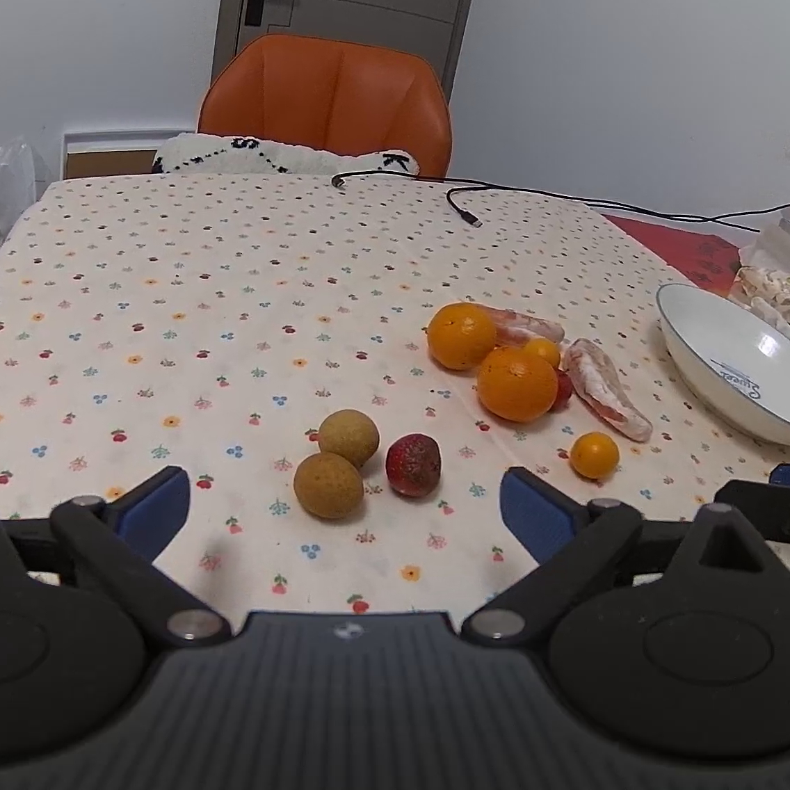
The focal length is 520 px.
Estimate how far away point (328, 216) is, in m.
0.466
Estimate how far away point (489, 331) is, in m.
0.283
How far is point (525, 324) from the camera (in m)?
0.318
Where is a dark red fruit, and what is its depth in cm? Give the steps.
Location: (413, 464)
Opposite edges: (413, 433), (413, 499)
Apparent size = 499 - 433 = 66 px
True size ~ 2.8 cm
Depth = focal length * true size / apparent size = 520 * 2.8 / 66 = 22.1 cm
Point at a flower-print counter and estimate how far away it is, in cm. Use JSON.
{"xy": [186, 304], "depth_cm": 30.6}
